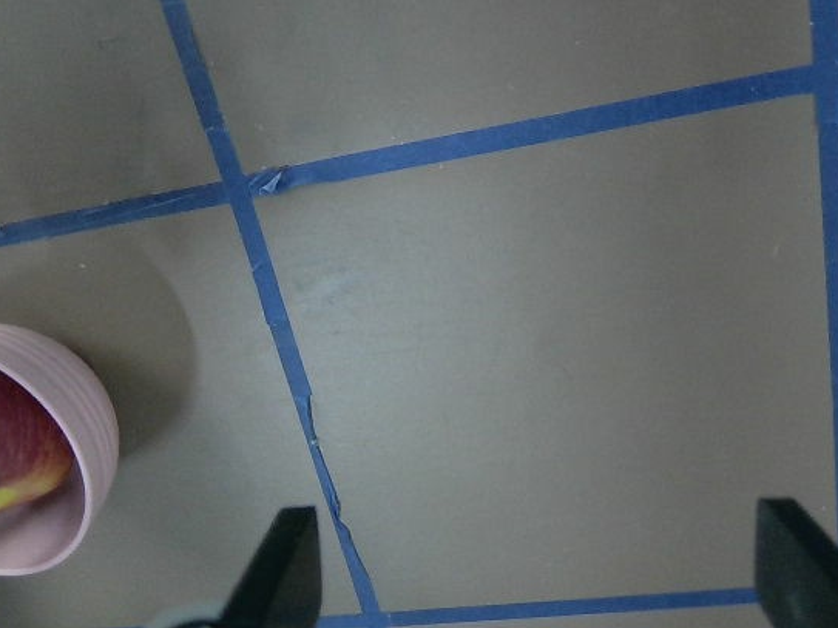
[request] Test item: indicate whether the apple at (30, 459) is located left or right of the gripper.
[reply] left
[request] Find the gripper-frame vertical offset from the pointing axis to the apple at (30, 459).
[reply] 1.5 in down
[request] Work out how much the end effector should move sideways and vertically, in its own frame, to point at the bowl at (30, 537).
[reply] 8.8 in left, then 3.5 in down
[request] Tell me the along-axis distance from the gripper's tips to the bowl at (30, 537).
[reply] ~6.3 in
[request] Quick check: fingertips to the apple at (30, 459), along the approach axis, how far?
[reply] ~5.2 in
